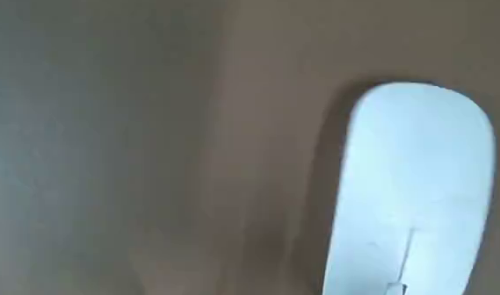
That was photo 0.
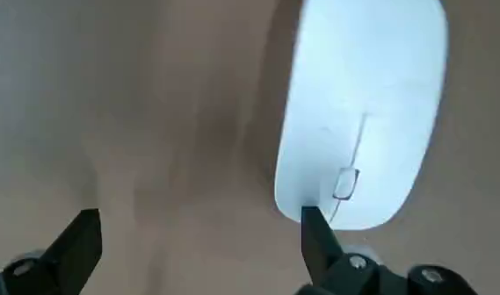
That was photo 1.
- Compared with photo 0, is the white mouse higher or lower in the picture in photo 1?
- higher
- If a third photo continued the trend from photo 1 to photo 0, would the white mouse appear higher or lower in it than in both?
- lower
